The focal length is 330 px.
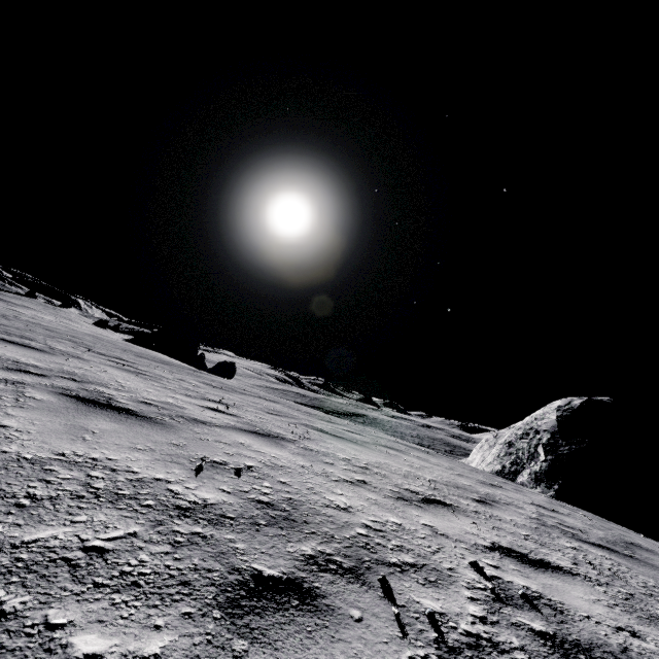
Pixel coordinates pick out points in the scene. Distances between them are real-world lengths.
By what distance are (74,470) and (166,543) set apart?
0.80 meters

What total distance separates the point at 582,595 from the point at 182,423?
356cm

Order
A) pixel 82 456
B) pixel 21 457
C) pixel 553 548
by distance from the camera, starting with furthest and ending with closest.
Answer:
pixel 553 548
pixel 82 456
pixel 21 457

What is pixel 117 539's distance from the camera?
131 cm

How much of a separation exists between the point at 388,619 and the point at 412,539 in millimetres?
1009

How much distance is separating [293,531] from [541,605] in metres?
1.43

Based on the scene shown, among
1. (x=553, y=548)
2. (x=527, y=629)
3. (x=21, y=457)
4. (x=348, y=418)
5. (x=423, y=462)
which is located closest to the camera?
(x=527, y=629)

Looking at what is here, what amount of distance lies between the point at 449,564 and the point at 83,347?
9.91 metres

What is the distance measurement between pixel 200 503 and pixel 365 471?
2.61m

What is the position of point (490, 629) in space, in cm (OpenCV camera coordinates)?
(70, 131, 144)

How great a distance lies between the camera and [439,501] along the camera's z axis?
3615 millimetres

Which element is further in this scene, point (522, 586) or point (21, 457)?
point (522, 586)

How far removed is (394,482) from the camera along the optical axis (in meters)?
3.92

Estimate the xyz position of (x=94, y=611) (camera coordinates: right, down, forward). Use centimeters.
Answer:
(-68, 82, 96)

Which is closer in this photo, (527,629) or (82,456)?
(527,629)

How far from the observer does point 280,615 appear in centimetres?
116

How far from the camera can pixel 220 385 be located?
985 centimetres

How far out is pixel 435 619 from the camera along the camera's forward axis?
1396 mm

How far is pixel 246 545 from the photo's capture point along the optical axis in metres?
1.53

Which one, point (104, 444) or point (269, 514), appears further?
point (104, 444)

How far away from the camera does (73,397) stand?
322 cm

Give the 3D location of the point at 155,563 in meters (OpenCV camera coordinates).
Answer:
(-0.65, 0.87, 1.23)

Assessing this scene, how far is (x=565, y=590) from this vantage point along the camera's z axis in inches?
85.4
